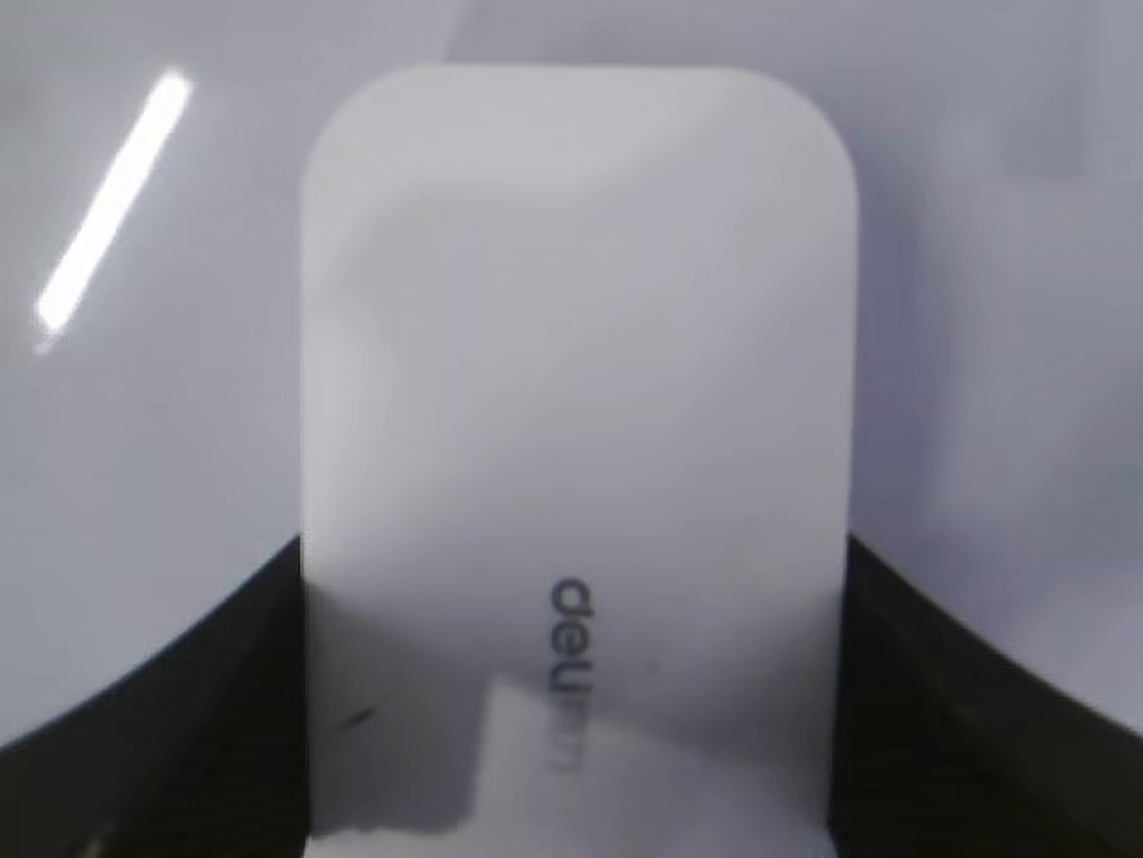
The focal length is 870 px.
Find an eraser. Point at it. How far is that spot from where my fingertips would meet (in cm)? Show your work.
Where the fingertips would meet: at (567, 580), depth ≈ 12.1 cm
Eraser: at (572, 358), depth ≈ 9.3 cm
Forward = object depth − fingertip depth = 9.3 − 12.1 = -2.8 cm
Right of the fingertips ≈ 0.1 cm
Down from the fingertips ≈ -3.0 cm
Straight-line distance = √(forward² + right² + down²) = √((-2.8)² + 0.1² + (-3.0)²) = 4.1 cm
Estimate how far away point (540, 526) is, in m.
0.09
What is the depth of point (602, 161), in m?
0.09
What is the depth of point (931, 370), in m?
0.13
